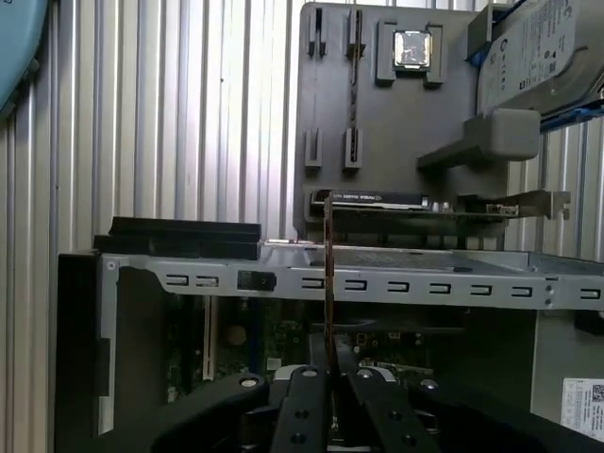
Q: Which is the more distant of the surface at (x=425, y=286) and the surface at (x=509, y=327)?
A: The surface at (x=509, y=327) is farther.
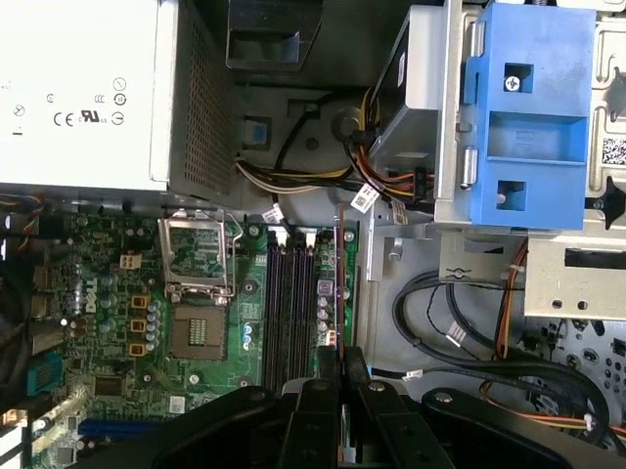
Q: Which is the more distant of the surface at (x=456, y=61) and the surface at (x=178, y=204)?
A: The surface at (x=178, y=204) is farther.
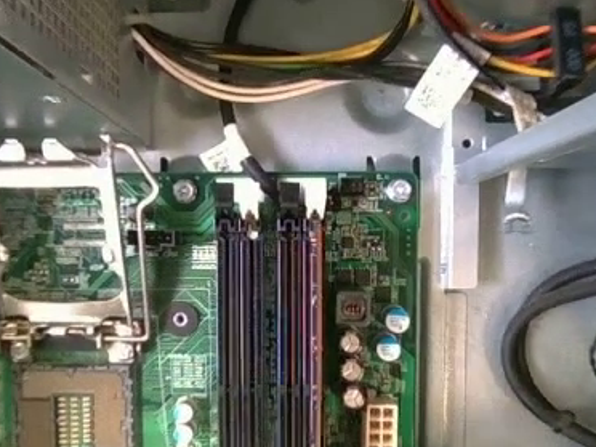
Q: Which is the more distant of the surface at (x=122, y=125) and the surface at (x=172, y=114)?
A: The surface at (x=172, y=114) is farther.
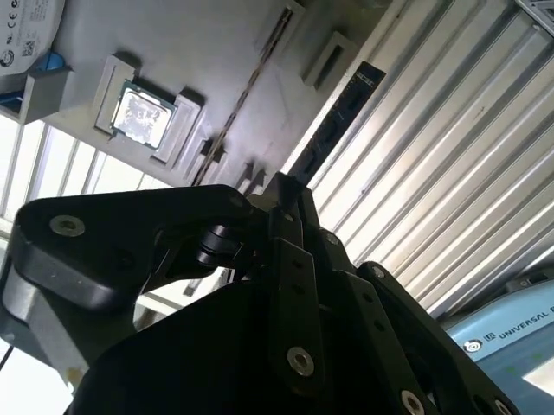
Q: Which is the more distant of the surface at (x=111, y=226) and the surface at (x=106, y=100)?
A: The surface at (x=106, y=100) is farther.
